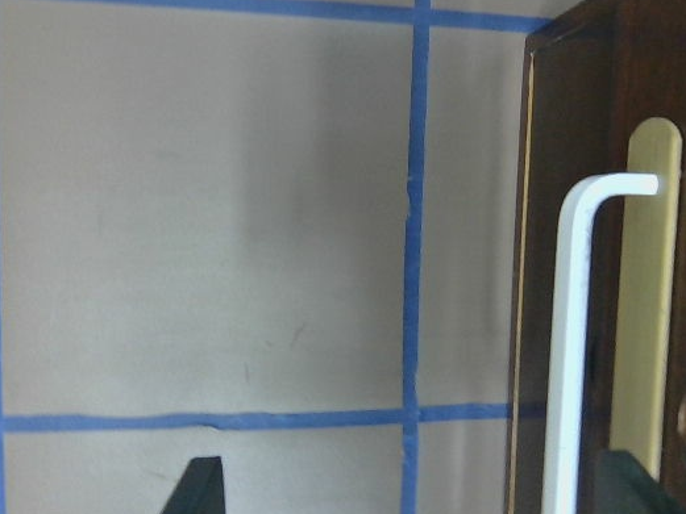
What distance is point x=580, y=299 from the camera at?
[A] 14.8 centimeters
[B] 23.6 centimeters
B
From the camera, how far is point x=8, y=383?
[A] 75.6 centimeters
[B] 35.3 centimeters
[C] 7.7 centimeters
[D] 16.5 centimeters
B
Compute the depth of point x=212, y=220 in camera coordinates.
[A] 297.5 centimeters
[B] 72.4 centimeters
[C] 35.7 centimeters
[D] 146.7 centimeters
C
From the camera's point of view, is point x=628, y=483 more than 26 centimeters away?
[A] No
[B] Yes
A
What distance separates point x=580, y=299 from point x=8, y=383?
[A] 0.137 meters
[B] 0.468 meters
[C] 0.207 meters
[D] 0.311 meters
D
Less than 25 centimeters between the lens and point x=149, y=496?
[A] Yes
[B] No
B
